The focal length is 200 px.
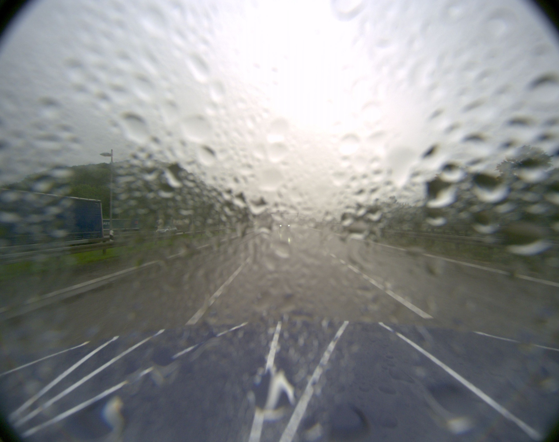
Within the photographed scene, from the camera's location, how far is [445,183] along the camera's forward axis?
35.5m

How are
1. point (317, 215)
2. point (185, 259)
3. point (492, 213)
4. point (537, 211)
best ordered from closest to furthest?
point (317, 215) → point (185, 259) → point (537, 211) → point (492, 213)

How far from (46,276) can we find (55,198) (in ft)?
33.7

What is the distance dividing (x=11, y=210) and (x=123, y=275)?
36.0 feet

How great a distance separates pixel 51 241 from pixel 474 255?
23.5 metres

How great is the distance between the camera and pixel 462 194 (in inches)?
1341

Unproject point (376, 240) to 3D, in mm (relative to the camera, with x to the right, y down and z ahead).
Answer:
(6747, 1255, 13883)

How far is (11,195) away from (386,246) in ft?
70.7

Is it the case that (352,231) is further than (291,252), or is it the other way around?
(352,231)

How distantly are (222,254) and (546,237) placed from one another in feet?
37.4

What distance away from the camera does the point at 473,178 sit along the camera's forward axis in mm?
33278

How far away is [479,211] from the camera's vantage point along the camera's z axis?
30.0 meters

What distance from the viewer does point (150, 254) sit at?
35.2ft

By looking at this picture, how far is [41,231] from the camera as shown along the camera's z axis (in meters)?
12.3

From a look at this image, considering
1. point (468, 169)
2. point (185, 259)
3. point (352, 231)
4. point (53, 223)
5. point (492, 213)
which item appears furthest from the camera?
point (468, 169)

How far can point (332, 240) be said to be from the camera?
1530cm

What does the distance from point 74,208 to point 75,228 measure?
1.40m

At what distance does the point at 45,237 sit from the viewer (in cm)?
1247

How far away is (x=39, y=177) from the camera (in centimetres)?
7540

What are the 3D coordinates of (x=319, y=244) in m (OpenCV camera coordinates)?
(2.59, 1.42, 13.24)

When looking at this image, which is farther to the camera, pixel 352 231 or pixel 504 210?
pixel 504 210

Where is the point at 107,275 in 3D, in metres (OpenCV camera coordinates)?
(-5.85, 1.76, 6.65)

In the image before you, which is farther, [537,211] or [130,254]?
[537,211]
